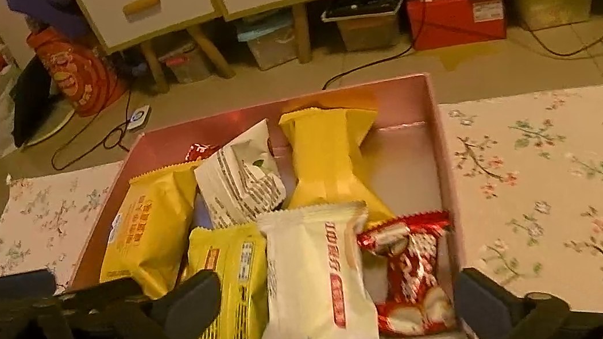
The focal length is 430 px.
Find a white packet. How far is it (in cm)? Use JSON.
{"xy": [240, 185], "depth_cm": 26.8}
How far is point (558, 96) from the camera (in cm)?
31.4
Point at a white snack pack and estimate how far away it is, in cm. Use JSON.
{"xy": [320, 304], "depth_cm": 21.2}
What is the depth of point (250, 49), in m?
1.083
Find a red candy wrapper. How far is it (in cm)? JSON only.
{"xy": [416, 307], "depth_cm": 20.2}
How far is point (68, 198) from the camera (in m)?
0.404
